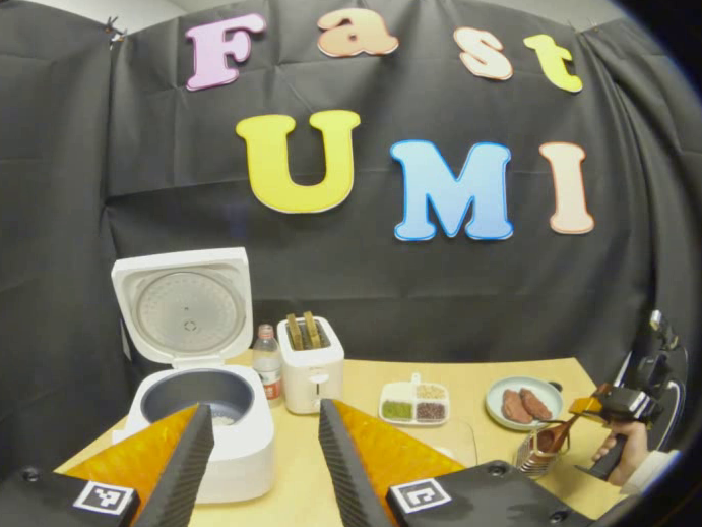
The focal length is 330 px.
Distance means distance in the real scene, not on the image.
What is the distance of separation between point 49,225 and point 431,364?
1.332 meters

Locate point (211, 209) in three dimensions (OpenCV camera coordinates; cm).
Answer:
(-44.9, -20.8, 98.0)

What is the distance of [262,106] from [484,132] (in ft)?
2.362

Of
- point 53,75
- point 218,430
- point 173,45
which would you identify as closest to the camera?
point 218,430

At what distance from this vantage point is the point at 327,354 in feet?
2.354

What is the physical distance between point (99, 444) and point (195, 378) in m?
0.315

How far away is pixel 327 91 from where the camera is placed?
0.906 metres

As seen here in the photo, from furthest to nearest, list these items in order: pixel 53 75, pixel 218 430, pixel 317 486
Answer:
1. pixel 53 75
2. pixel 317 486
3. pixel 218 430

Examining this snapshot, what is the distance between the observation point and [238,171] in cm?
96.1

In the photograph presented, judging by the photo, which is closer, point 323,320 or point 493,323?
point 323,320

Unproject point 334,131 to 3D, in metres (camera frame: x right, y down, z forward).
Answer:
(-0.029, -0.453, 0.919)

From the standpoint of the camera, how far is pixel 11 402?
44.9 centimetres

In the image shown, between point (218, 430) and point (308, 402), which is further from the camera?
point (308, 402)

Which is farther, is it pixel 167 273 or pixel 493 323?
pixel 493 323

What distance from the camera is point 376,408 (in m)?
0.752

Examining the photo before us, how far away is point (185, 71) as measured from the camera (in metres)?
0.906

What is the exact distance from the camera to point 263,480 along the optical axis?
413 millimetres

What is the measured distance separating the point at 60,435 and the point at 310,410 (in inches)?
34.05

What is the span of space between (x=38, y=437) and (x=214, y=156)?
4.084 ft

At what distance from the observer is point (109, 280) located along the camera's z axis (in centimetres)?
94.7

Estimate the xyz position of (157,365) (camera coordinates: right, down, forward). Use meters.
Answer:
(-0.750, 0.477, 1.071)

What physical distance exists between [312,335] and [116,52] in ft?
5.131

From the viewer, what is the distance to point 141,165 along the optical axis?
3.133 ft
